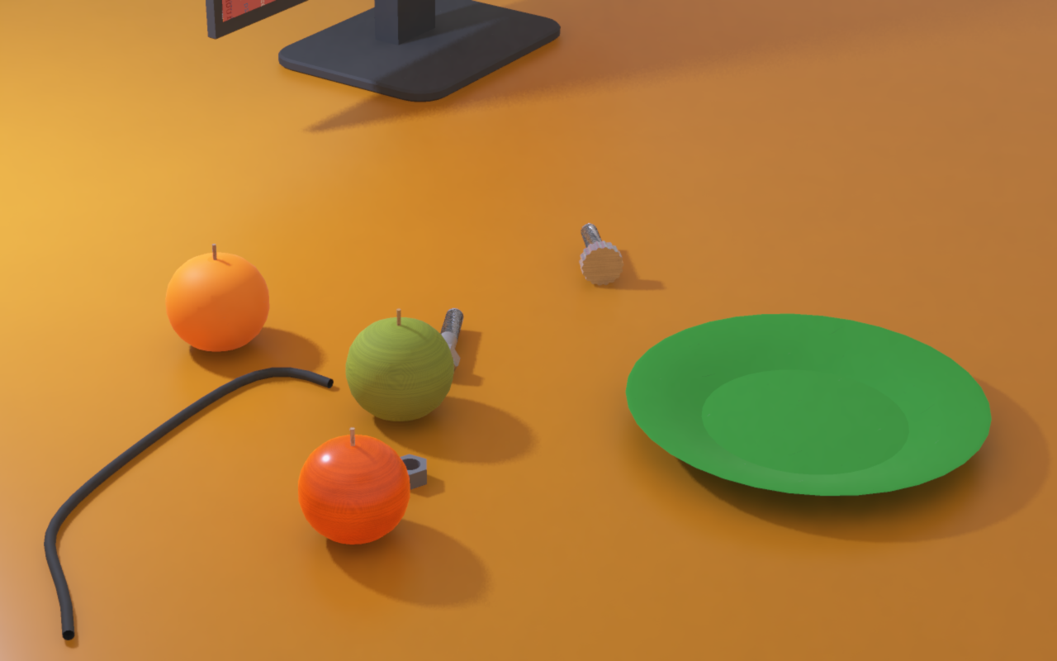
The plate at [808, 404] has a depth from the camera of 1.2 metres.
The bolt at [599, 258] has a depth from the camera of 1.3 metres.
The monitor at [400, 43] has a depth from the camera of 1.7 metres.
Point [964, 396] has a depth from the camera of 1.2 metres.
